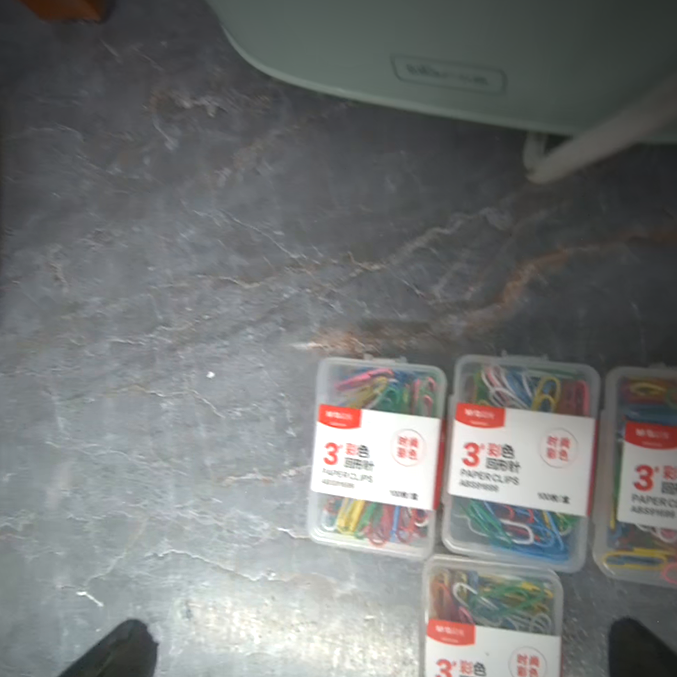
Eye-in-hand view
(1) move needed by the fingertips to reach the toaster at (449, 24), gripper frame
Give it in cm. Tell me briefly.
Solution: Looks like 1.8 cm right, 11.1 cm up and 10.0 cm forward.
